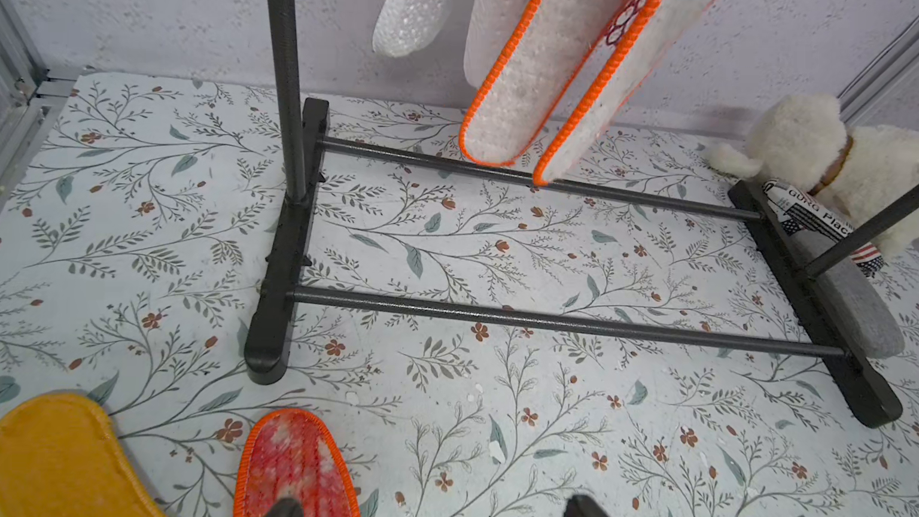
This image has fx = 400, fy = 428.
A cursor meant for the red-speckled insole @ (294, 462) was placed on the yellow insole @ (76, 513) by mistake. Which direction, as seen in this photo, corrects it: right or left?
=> right
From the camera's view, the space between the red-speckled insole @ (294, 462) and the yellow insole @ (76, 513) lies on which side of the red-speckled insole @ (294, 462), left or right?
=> left
